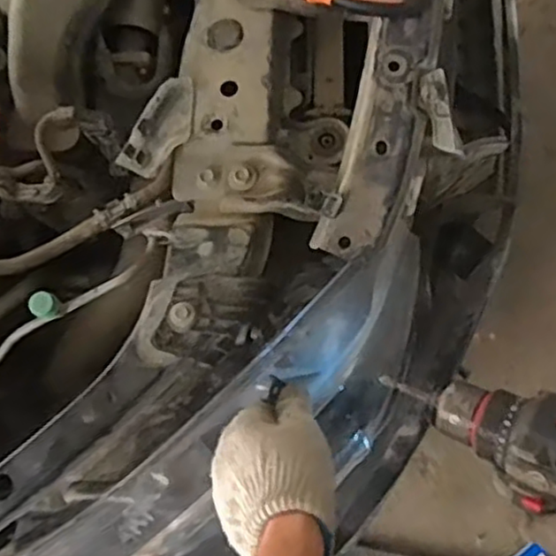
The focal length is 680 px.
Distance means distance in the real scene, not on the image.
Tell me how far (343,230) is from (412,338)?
7.23 inches

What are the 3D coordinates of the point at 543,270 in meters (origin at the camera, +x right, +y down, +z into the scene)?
(0.532, -0.015, 1.343)

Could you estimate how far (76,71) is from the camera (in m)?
0.58

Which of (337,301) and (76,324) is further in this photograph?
(76,324)

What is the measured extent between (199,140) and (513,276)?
3.113ft

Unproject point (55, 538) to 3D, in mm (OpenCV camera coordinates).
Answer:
(-153, 179, 495)

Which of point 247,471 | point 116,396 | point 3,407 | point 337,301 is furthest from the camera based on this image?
point 3,407

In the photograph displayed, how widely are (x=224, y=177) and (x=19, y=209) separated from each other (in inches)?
7.44

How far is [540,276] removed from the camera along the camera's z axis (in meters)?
1.34

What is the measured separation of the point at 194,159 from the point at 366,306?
18.4 centimetres

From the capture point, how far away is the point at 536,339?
4.319 ft

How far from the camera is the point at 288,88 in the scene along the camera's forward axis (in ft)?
1.94

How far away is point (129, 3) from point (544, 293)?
39.82 inches

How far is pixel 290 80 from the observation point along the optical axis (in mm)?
599

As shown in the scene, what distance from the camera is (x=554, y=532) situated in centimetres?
44.3

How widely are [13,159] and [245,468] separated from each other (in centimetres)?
35.4

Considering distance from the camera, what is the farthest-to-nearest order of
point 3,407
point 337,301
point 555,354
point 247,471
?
point 555,354 > point 3,407 > point 337,301 > point 247,471

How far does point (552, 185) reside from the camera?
1409mm

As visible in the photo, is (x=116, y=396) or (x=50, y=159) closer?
(x=116, y=396)

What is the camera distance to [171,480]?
1.689 ft

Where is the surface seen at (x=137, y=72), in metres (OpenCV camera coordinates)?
(-0.126, -0.185, 0.614)

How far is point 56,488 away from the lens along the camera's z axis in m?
0.52

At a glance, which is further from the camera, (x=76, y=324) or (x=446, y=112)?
(x=76, y=324)
